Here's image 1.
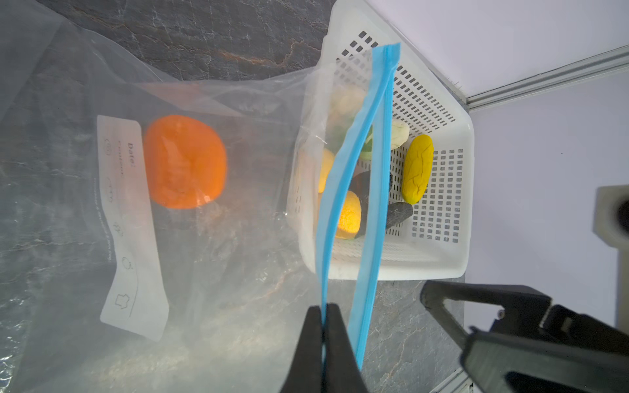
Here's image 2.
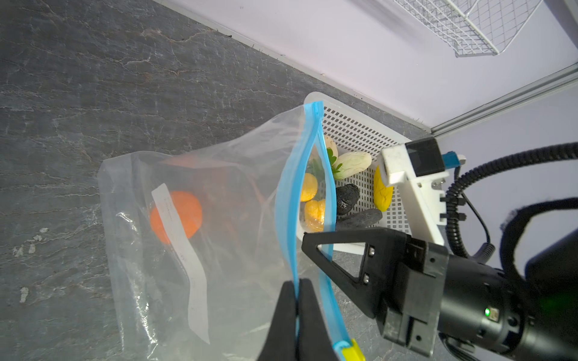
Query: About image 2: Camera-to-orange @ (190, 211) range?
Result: It's about 13.2 in away.
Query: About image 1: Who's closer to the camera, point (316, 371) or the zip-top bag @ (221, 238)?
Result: That would be point (316, 371).
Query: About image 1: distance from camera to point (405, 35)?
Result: It's roughly 19.4 in from the lens.
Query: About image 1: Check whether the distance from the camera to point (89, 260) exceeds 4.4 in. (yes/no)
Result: yes
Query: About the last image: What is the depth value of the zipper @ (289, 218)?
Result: Around 3.8 in.
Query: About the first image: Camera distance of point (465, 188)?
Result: I'd say 15.6 in.
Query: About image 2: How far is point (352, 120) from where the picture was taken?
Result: Close to 17.1 in.
